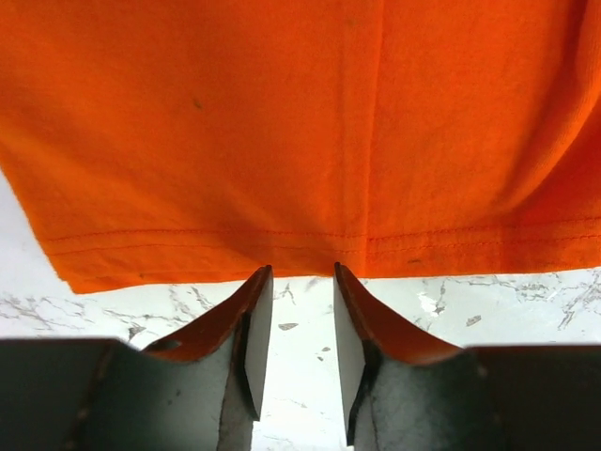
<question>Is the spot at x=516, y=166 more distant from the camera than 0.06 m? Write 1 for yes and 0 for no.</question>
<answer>1</answer>
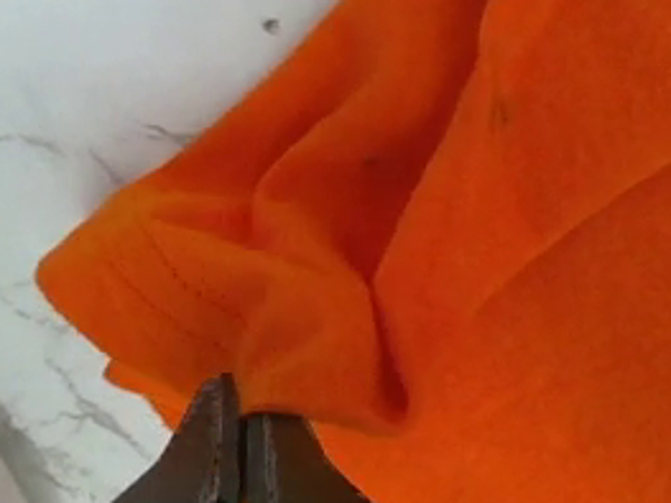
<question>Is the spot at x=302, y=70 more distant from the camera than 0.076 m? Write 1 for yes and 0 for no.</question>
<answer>1</answer>
